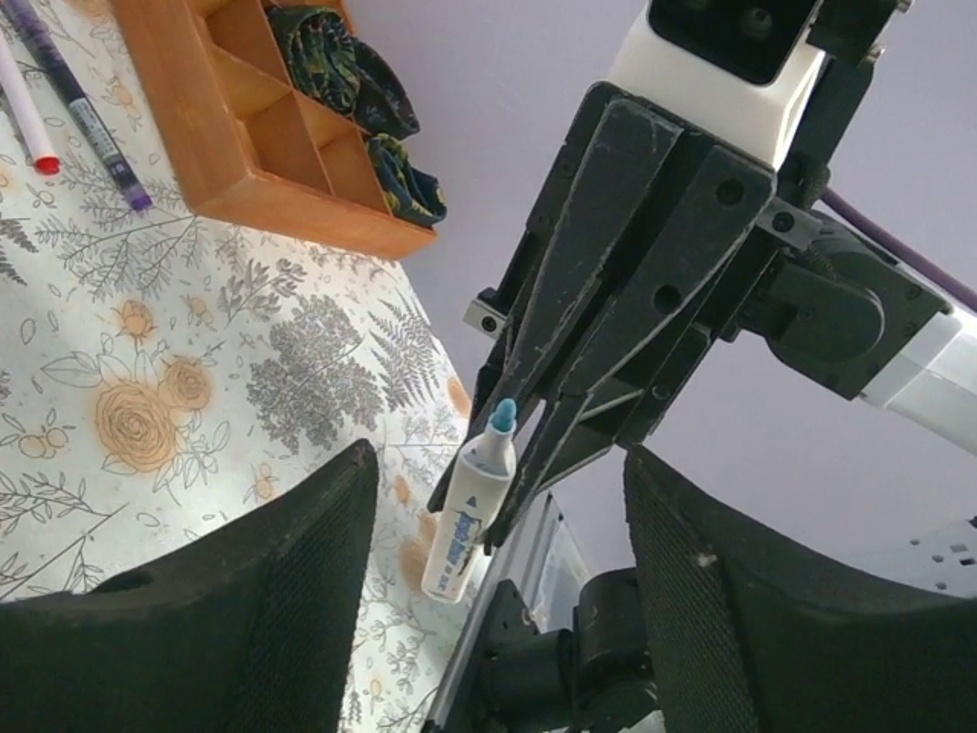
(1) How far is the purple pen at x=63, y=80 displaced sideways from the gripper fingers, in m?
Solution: Left 0.223 m.
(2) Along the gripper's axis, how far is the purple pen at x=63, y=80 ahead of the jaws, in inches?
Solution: Approx. 9.4 in.
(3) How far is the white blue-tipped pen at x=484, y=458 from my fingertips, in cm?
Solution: Approx. 0.6 cm.
